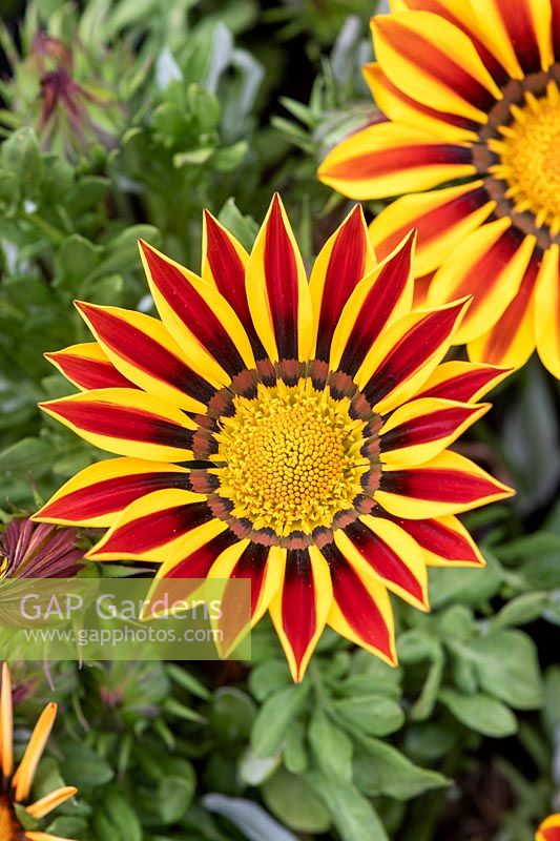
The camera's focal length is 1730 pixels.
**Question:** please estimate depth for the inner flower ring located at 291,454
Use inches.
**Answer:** 11.2 in

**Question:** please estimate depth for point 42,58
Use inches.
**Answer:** 12.4 in

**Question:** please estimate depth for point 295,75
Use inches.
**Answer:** 16.1 in

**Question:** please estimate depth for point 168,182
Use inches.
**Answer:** 13.0 in

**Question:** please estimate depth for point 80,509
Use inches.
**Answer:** 10.3 in

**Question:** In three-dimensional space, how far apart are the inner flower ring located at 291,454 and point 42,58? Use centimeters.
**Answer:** 8.9 cm

